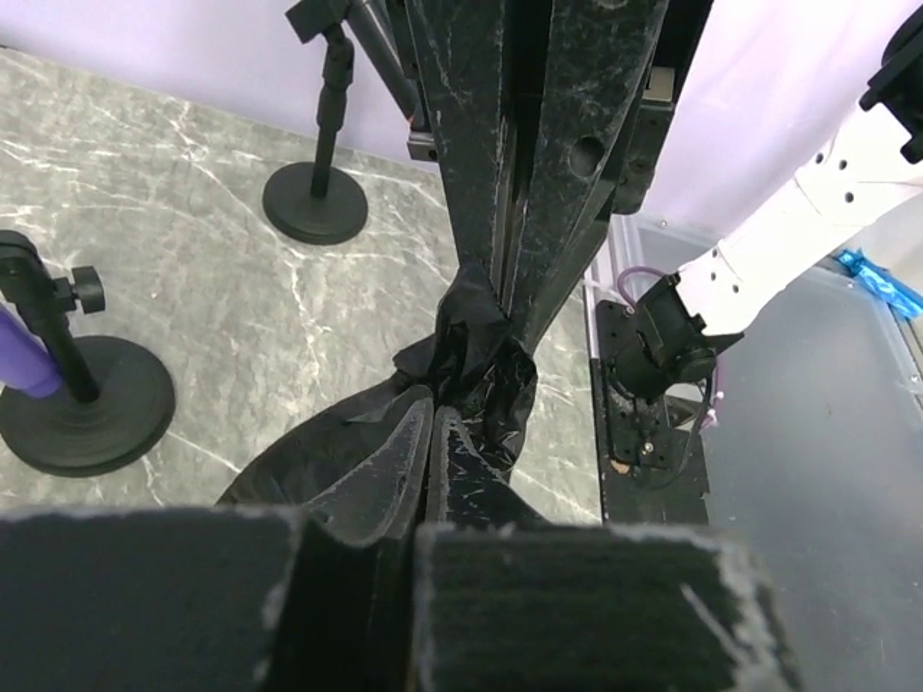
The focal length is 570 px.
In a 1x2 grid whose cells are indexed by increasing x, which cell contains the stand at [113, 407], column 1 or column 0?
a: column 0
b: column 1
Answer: a
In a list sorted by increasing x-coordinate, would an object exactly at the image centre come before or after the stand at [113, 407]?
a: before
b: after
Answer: b
